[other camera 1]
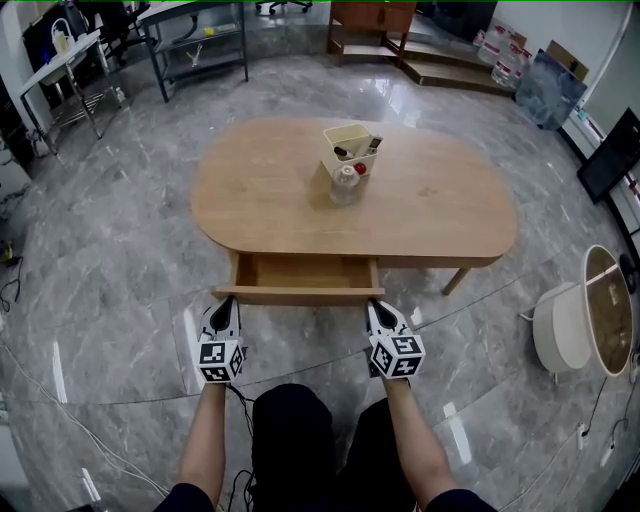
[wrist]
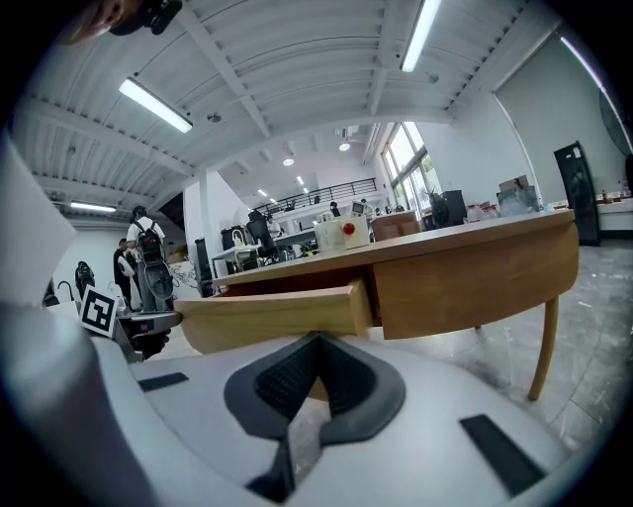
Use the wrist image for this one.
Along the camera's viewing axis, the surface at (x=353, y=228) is 0.4 m out.
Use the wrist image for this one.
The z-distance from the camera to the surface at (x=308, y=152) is 6.1 m.
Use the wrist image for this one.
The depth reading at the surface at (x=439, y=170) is 3.1 m.
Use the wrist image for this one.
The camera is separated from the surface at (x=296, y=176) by 6.3 m.
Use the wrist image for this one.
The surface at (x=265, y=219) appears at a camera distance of 2.6 m.
